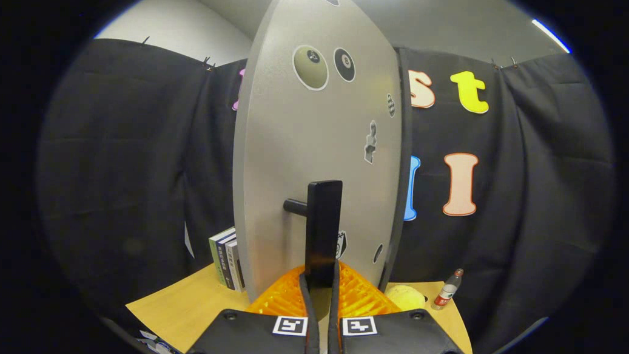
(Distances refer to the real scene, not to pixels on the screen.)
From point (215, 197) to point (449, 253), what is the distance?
1.186 m

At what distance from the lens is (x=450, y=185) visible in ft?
2.423

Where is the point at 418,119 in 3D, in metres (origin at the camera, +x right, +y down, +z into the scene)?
(0.465, -0.307, 0.783)

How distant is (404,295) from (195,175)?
1119 millimetres

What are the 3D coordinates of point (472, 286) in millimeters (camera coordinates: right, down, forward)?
(842, 673, 648)

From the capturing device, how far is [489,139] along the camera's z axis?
0.660 meters

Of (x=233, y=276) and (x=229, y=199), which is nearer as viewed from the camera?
(x=233, y=276)

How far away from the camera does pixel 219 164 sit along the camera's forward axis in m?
0.880

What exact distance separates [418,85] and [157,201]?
143.3 centimetres

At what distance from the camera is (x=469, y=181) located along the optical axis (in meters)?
0.706

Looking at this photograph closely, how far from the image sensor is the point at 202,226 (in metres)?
0.899

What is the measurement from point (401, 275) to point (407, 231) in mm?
283

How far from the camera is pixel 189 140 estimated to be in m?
0.893

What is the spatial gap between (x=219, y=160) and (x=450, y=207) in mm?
1107

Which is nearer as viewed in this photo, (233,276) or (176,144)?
(233,276)

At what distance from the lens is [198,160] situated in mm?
877

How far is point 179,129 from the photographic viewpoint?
82.6cm

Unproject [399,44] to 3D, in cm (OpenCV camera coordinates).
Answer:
(45.0, -86.2, 78.9)

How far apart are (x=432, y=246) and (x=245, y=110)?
0.979 m

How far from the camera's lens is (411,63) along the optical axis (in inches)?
30.53
